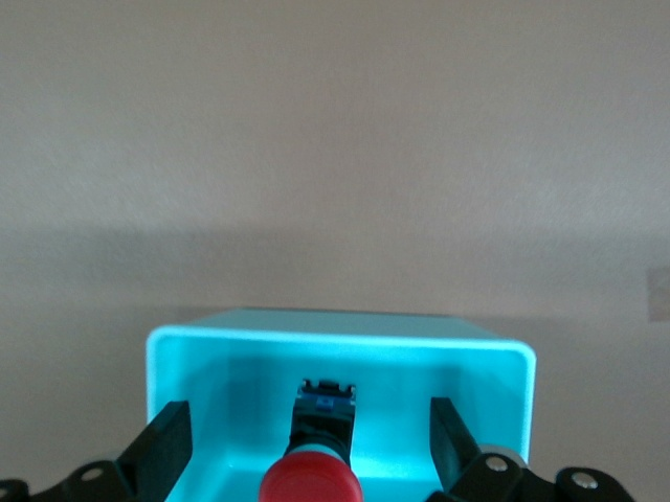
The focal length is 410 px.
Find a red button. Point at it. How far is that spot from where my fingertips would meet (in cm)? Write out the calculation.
Where the fingertips would meet: at (312, 408), depth ≈ 16.4 cm
Red button: at (311, 483), depth ≈ 14.2 cm
Ahead = object depth - fingertip depth = 14.2 - 16.4 = -2.2 cm
Right of the fingertips ≈ 0.1 cm
Down from the fingertips ≈ 1.8 cm
Straight-line distance = √(ahead² + right² + down²) = √((-2.2)² + 0.1² + 1.8²) = 2.8 cm
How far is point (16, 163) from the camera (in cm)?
21.9
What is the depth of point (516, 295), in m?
0.21
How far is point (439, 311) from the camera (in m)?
0.22
